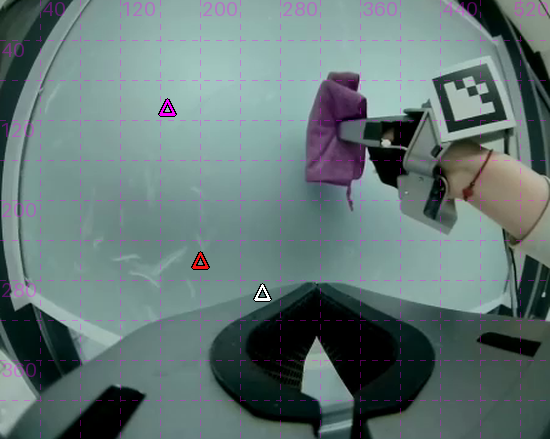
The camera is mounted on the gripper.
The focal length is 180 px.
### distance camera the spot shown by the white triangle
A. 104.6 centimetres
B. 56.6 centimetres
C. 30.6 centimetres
C.

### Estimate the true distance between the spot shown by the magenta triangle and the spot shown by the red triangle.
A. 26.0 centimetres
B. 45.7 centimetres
A.

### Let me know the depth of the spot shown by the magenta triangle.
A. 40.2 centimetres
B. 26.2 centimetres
B.

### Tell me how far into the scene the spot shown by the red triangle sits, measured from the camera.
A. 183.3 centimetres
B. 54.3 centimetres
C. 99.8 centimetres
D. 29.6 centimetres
D.

